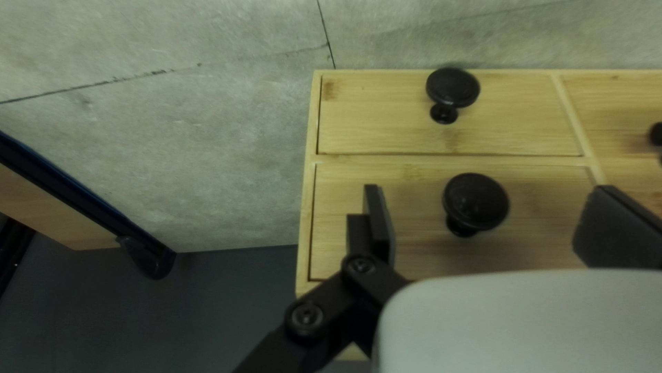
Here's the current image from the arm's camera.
Camera-to-spot at pixel (114, 63) range, in millimeters? Number only.
Answer:
265
Camera-to-spot at pixel (576, 354) range, in millimeters? Number only.
Answer:
64
Camera-to-spot at pixel (642, 179) range, in millimeters? Number only.
Answer:
203
